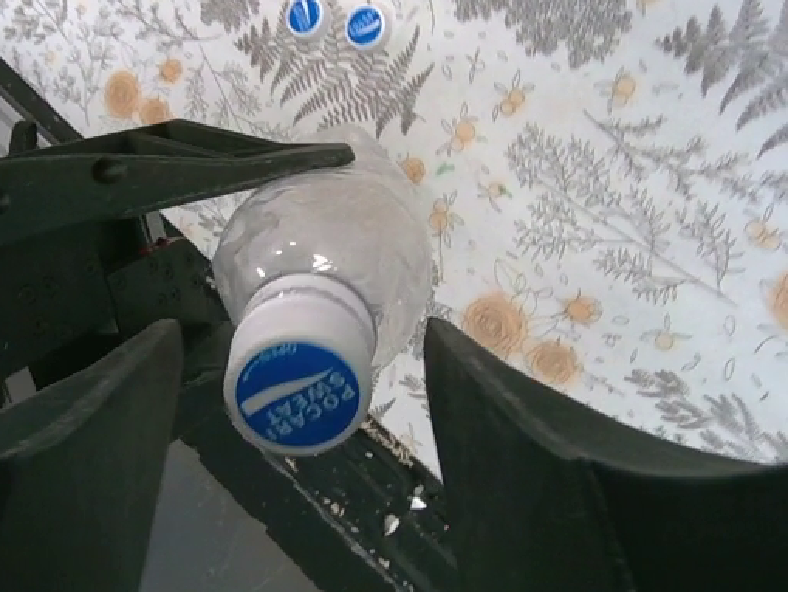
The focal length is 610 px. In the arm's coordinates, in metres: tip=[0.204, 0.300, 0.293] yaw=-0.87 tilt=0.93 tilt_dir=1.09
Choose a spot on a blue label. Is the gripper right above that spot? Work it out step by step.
Blue label: at (296, 388)
Where the gripper would land: (302, 333)
Gap right in the image ≈ 0.016 m
Gap up in the image ≈ -0.004 m
Image right, in the arm's axes = (cos(yaw), sin(yaw)) = (cos(-0.87), sin(-0.87)) = (0.645, -0.764)
Image up, in the arm's axes = (-sin(yaw), cos(yaw)) = (0.764, 0.645)
Move = gap right * image right + gap up * image up = 0.016 * (0.645, -0.764) + (-0.004) * (0.764, 0.645) = (0.007, -0.015) m
New position = tip + move = (0.204, 0.300) + (0.007, -0.015) = (0.211, 0.285) m
Length of the move = sqrt(0.007^2 + (-0.015)^2) = 0.017 m
Lined up (within 0.02 m)? 0.017 < 0.02, so yes
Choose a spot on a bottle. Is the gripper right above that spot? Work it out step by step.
Bottle: at (324, 256)
Where the gripper would land: (302, 333)
Gap right in the image ≈ 0.007 m
Gap up in the image ≈ 0.019 m
Image right, in the arm's axes = (cos(yaw), sin(yaw)) = (cos(-0.87), sin(-0.87)) = (0.645, -0.764)
Image up, in the arm's axes = (-sin(yaw), cos(yaw)) = (0.764, 0.645)
Move = gap right * image right + gap up * image up = 0.007 * (0.645, -0.764) + 0.019 * (0.764, 0.645) = (0.019, 0.007) m
New position = tip + move = (0.204, 0.300) + (0.019, 0.007) = (0.223, 0.307) m
Length of the move = sqrt(0.019^2 + 0.007^2) = 0.02025 m
Lined up (within 0.02 m)? 0.02025 >= 0.02, so no
